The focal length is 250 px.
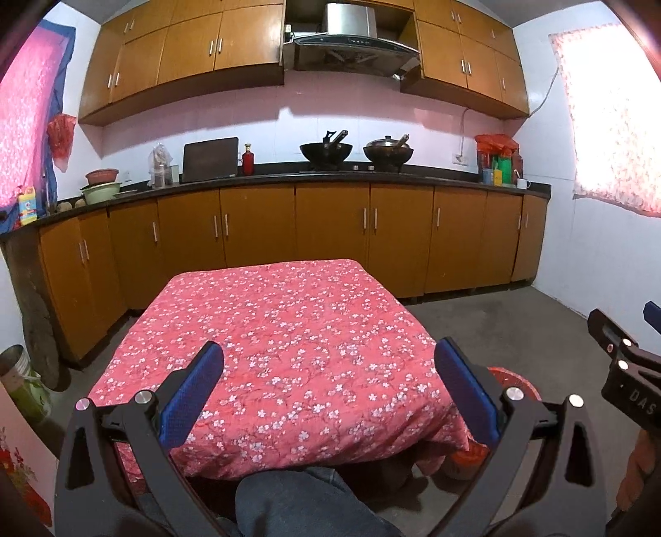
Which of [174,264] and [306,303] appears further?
[174,264]

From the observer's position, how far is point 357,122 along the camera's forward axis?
162.7 centimetres

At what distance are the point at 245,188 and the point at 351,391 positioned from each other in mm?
1115

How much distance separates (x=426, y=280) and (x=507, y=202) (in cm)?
81.0

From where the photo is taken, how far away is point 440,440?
28.0 centimetres

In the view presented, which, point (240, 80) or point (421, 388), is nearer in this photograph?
point (421, 388)

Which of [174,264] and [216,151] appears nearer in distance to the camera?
[174,264]

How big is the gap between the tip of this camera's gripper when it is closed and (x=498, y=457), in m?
0.10

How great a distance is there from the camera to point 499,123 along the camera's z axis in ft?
5.69

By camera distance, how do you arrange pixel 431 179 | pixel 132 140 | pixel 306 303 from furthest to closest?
pixel 132 140 → pixel 431 179 → pixel 306 303

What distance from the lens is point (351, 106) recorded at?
1.58 metres

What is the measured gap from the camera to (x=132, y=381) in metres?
0.26

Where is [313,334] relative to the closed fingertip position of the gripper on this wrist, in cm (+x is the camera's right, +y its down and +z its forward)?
(-2.7, 7.3, 27.5)

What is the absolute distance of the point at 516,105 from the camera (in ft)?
4.39

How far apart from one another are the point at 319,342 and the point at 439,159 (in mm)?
1945

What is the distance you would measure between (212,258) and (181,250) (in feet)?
0.62

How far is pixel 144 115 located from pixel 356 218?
6.202ft

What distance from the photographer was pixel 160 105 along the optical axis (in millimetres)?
1336

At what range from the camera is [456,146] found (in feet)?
5.81

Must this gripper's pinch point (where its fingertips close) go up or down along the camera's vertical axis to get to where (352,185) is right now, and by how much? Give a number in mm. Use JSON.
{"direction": "up", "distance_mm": 452}

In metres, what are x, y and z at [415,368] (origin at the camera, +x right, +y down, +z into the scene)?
(0.118, 0.138, 0.318)

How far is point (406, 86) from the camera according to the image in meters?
1.48

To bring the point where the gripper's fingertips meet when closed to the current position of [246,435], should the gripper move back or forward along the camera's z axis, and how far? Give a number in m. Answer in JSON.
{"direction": "forward", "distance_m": 0.092}

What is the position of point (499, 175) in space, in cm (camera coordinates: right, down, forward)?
(138.7, -76.5, 164.5)

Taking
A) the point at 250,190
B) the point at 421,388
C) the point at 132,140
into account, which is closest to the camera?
the point at 421,388

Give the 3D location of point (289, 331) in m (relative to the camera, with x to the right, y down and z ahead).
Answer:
(-0.069, 0.104, 0.415)

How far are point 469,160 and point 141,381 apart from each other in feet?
7.88
